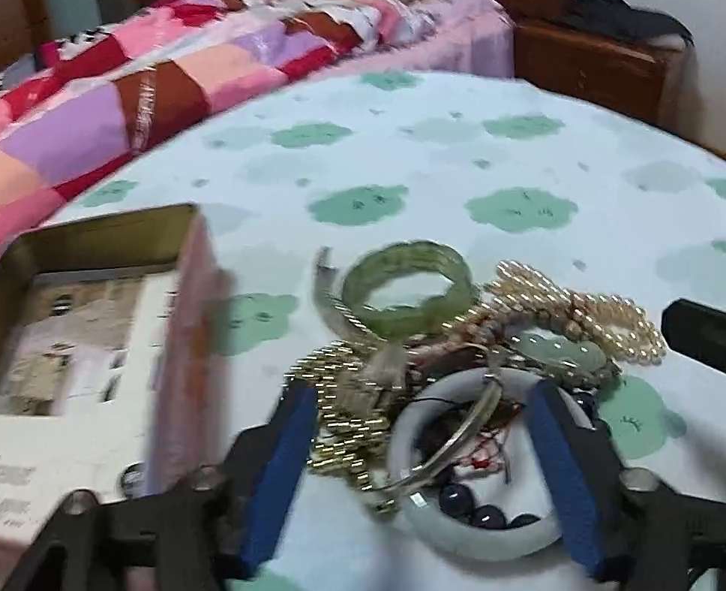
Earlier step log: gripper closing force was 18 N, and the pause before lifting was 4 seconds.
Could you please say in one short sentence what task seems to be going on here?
The gripper seems to be picking up jewelry from the table, perhaps to put it in the open box.
what depth is the open pink tin at (40, 351) at
Around 22.5 cm.
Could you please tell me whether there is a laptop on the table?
No, there is no laptop on the table.
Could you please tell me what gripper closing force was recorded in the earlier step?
The recorded gripper closing force was 18 N.
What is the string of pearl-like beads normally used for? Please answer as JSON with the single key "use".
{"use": "worn as jewelry"}
Determine the distance from the spot at (304, 40) to the open pink tin at (40, 351).
Around 100.7 cm.
